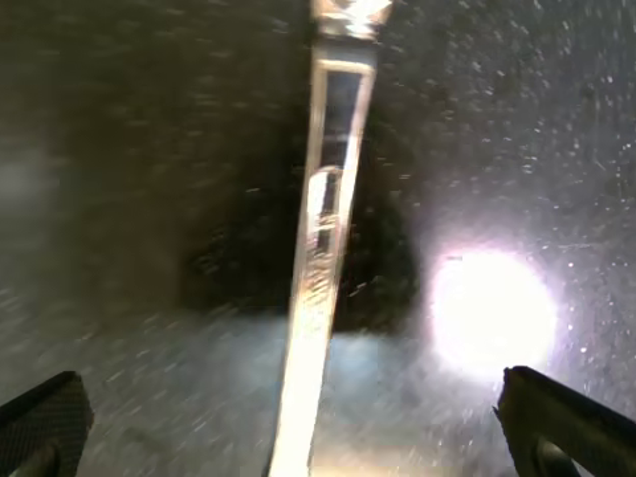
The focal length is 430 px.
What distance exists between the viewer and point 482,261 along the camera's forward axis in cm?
13.0

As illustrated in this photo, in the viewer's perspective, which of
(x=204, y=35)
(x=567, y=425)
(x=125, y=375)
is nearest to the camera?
(x=567, y=425)

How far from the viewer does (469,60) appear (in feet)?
0.391

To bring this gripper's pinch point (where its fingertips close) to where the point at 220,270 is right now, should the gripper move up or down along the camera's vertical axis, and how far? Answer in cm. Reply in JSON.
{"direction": "up", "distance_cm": 2.6}

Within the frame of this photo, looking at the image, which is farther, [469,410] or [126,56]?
[469,410]

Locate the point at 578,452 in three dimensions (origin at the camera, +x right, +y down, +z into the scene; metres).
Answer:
(0.041, 0.034, 0.071)

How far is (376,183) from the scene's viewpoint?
12.6cm

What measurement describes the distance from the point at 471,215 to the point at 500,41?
0.047 metres

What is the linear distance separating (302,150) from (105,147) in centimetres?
5.8

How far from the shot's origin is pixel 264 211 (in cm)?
12.7

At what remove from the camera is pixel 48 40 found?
116 millimetres

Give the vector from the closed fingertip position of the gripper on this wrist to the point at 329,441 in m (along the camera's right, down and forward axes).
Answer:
(0.011, 0.031, 0.046)

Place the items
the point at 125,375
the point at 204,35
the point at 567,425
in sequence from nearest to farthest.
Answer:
the point at 567,425
the point at 204,35
the point at 125,375

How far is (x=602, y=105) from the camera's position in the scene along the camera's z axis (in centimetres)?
12.2

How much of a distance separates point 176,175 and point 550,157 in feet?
0.349

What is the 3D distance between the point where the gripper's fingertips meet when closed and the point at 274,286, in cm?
4.1

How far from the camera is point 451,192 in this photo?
4.98 inches

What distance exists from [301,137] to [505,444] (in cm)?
11.7

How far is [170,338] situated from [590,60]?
0.145 meters

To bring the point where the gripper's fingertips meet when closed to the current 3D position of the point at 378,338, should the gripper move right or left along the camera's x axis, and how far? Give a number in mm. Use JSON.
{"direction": "right", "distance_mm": 26}

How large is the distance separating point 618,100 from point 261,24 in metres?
0.098

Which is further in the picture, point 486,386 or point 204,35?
point 486,386

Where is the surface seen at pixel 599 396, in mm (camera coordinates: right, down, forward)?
(86, 49, 139)

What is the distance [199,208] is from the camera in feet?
0.414

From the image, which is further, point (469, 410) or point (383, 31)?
point (469, 410)

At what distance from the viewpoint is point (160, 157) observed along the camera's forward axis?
0.123m

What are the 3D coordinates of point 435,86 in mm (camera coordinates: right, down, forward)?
(32, -42, 121)
